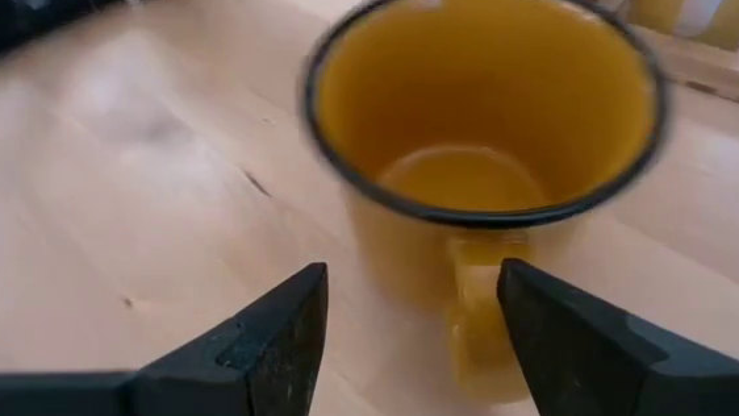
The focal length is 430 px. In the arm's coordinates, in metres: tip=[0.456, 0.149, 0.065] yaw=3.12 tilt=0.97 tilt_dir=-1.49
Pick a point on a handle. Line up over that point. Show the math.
Handle: pixel (484, 299)
Where the gripper would land: (437, 364)
Offset right in the picture ~ 0.015 m
Offset up in the picture ~ -0.003 m
Picture right, in the arm's axes = (cos(yaw), sin(yaw)) = (cos(3.12), sin(3.12)) = (-1.000, 0.022)
Picture up, in the arm's axes = (-sin(yaw), cos(yaw)) = (-0.022, -1.000)
Move = offset right * picture right + offset up * picture up = 0.015 * (-1.000, 0.022) + (-0.003) * (-0.022, -1.000) = (-0.015, 0.003) m
Goal = tip + move = (0.456, 0.149) + (-0.015, 0.003) = (0.441, 0.152) m
Length of the move = sqrt((-0.015)**2 + 0.003**2) = 0.015 m
Lined up before the move (within 0.02 m)? 0.015 < 0.02, so yes
